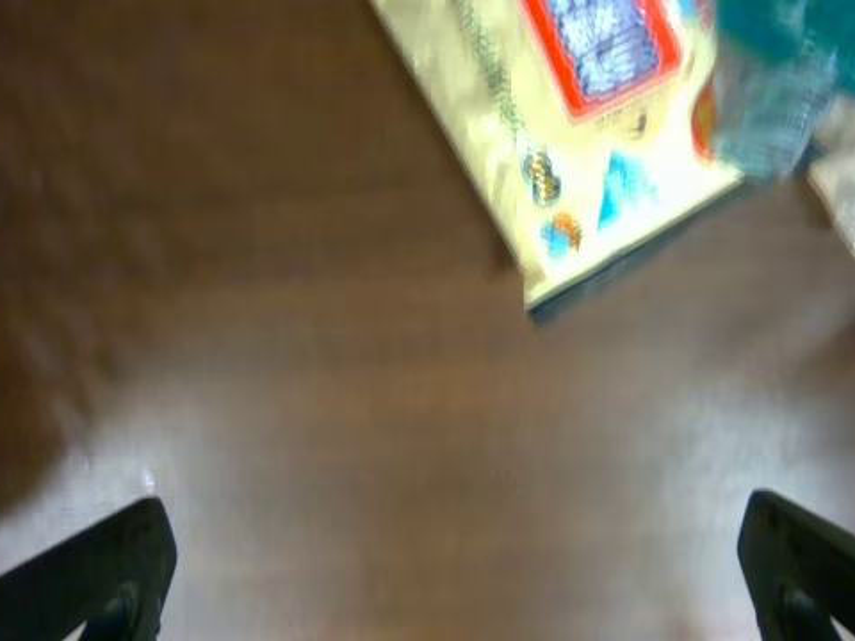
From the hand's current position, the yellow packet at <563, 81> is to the right.
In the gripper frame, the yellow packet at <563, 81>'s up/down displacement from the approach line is 5.8 centimeters up.
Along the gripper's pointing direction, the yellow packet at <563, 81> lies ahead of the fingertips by 16.1 centimeters.
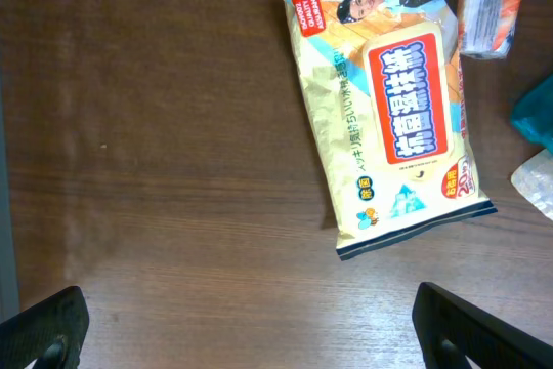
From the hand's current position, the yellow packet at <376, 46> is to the right.
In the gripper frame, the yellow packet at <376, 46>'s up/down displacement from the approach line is 5.7 centimeters up.
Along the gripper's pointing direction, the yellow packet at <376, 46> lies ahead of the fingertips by 18.1 centimeters.
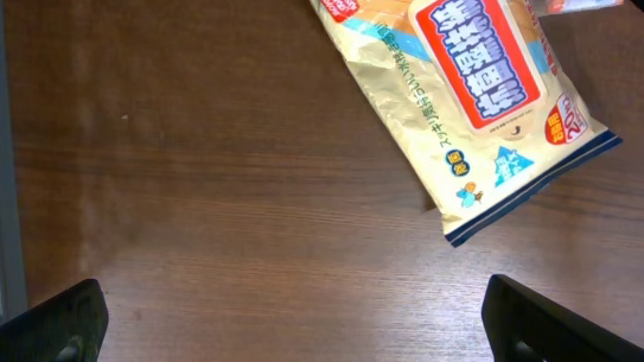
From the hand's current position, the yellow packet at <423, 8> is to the right.
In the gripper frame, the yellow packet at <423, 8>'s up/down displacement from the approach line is 5.4 centimeters up.
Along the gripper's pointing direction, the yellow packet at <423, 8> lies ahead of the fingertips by 17.8 centimeters.
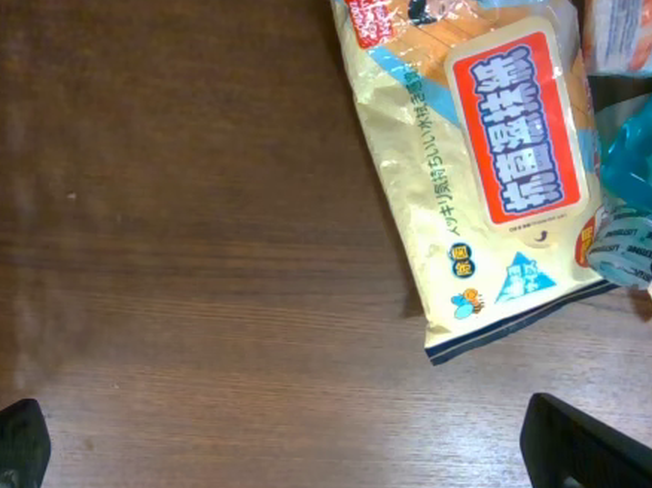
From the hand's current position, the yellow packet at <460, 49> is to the right.
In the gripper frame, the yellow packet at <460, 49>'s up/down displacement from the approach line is 5.8 centimeters up.
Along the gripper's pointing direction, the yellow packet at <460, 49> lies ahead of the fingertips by 18.2 centimeters.
